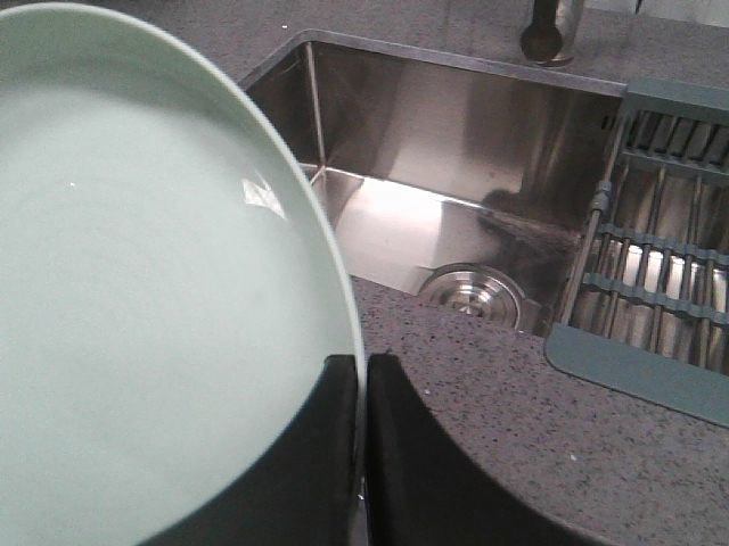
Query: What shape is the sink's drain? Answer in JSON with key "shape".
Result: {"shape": "round"}
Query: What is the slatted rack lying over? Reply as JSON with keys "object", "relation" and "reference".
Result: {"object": "slatted rack", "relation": "over", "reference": "sink"}
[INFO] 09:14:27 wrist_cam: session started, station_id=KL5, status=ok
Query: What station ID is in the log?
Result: The station ID is KL5.
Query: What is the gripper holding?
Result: a pale green plate
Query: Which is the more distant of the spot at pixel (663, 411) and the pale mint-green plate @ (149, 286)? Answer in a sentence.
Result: That's the spot at pixel (663, 411).
